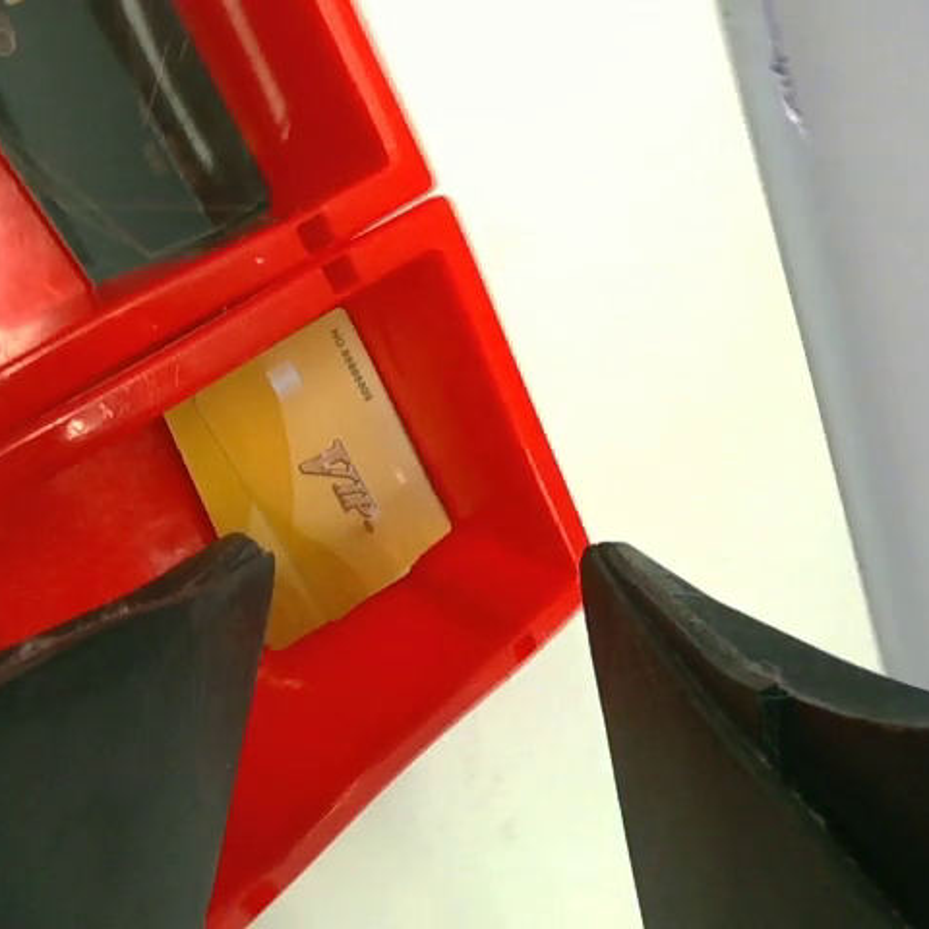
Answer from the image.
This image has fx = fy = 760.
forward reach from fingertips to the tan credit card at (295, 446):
2.7 inches
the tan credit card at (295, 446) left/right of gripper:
left
